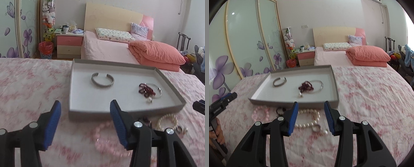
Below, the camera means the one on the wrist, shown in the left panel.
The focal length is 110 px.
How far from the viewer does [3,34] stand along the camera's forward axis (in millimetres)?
770

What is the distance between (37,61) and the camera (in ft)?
1.202

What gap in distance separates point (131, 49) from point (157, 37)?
1456 millimetres

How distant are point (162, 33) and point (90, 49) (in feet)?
6.978

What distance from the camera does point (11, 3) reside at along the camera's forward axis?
0.724 m

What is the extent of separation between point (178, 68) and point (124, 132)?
163.5 centimetres

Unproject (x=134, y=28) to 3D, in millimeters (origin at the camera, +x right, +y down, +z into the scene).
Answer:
(664, -1077, 2033)

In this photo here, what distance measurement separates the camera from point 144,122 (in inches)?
9.48

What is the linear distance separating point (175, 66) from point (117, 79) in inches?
52.62

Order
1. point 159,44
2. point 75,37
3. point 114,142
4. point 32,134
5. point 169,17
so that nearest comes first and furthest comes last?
point 32,134 → point 114,142 → point 159,44 → point 75,37 → point 169,17

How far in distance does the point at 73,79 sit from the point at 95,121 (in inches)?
5.84

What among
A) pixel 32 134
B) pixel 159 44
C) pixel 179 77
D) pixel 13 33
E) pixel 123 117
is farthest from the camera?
pixel 159 44

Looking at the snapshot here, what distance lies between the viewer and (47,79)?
30.0 centimetres

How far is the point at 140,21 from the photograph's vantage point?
2.062 meters

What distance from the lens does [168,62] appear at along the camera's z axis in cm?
123.4

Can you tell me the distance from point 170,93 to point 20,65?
0.538m

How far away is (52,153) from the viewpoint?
5.99 inches

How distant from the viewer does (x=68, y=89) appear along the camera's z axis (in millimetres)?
286

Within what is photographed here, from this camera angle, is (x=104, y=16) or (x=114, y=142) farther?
(x=104, y=16)

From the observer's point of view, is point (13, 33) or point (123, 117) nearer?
point (123, 117)

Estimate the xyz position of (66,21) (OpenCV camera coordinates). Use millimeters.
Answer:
(-666, -1191, 1875)

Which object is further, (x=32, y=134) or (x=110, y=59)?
(x=110, y=59)

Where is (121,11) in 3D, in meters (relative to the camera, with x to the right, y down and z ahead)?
(0.428, -1.380, 1.903)
